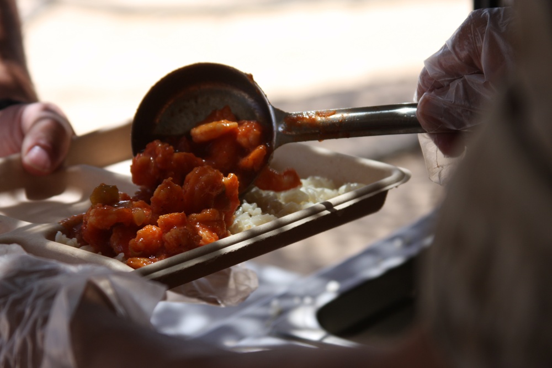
From the lens, the ladle handle is about 63.2 centimetres away.
The true width of the ladle handle is 2.0 centimetres.
The estimated depth of the metal ladle from the camera is 66.2 centimetres.
